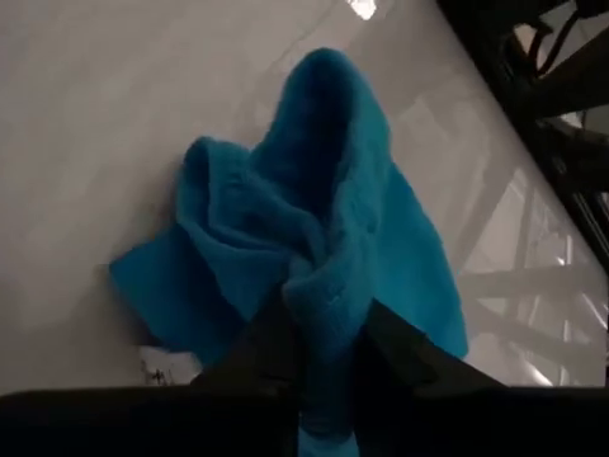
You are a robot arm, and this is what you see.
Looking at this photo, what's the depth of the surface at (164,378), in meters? 0.15 m
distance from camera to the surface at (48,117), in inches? 6 in
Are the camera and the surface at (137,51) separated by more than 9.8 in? Nope
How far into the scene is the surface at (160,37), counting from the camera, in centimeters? 18 cm
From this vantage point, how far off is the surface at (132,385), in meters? 0.15 m
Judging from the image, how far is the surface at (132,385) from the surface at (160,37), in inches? 6 in
